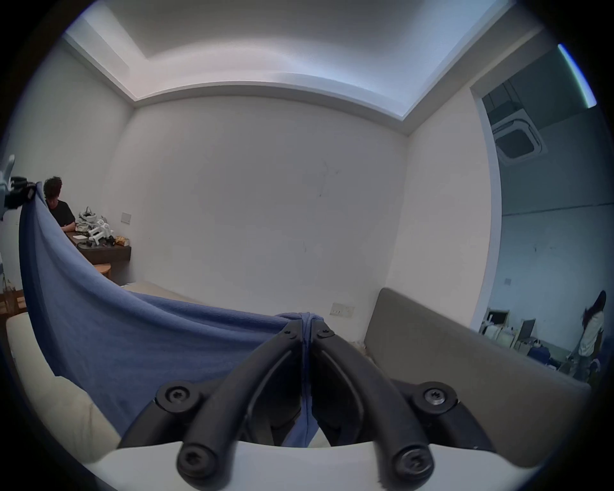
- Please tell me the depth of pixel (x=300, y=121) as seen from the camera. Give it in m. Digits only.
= 1.26
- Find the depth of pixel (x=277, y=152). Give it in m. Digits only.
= 1.25
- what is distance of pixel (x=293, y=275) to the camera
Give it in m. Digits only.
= 1.27
